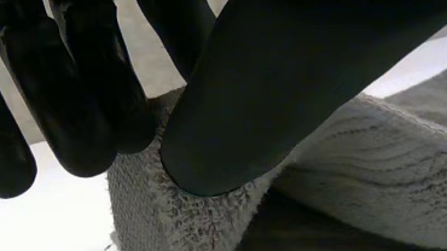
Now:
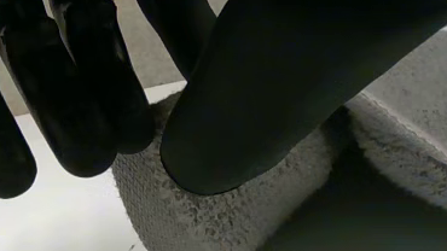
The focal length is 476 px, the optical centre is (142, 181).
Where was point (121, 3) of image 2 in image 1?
hidden
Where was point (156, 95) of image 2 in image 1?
hidden
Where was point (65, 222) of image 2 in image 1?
out of view
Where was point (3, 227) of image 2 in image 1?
out of view
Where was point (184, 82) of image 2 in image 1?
hidden
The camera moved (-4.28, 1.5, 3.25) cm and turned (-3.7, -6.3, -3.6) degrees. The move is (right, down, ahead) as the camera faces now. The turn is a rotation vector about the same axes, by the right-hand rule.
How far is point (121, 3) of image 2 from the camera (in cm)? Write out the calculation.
In image 1: hidden, so can't triangulate
Depth ≈ 60.5 cm
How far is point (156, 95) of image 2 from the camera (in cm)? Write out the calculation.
In image 1: hidden, so can't triangulate
Depth ≈ 60.2 cm
